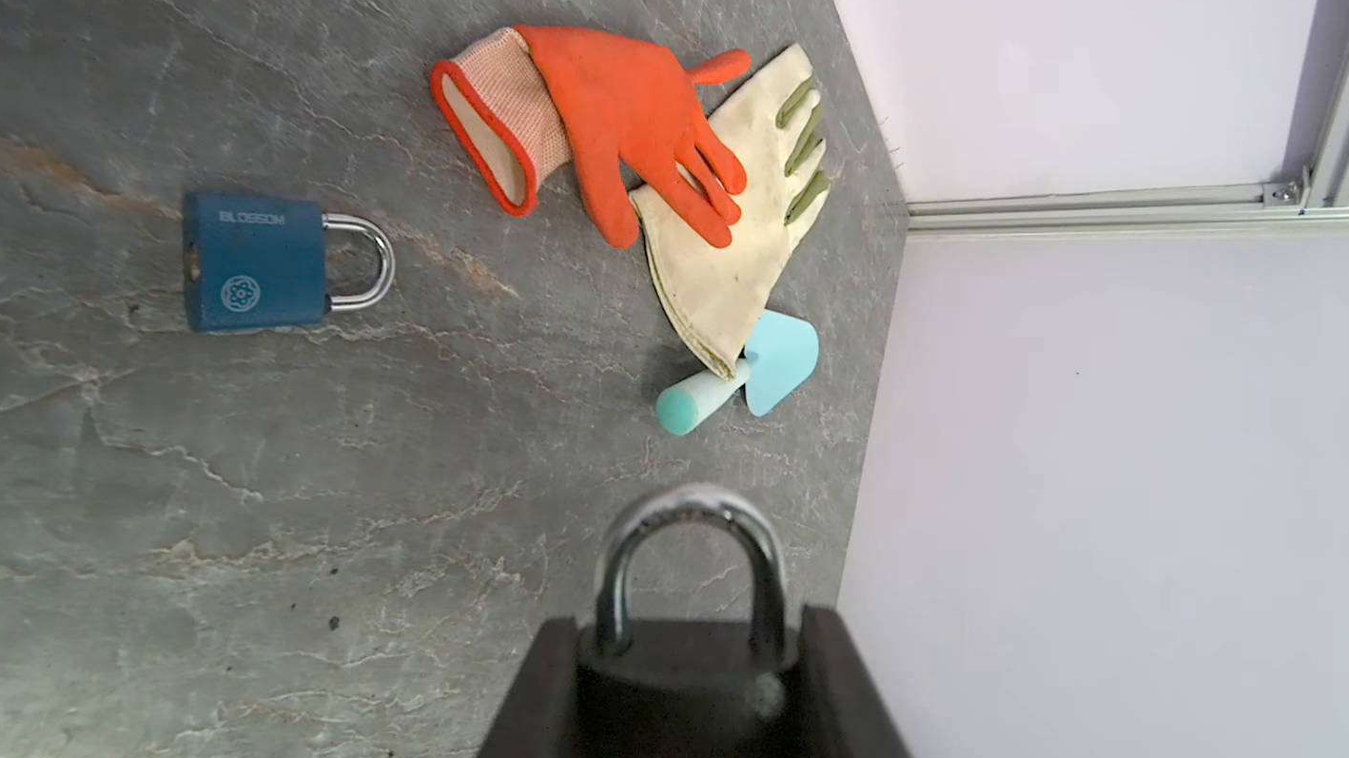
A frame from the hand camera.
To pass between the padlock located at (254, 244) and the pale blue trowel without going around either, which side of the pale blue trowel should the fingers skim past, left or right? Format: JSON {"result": "left"}
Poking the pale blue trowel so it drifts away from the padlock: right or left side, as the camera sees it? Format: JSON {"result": "left"}
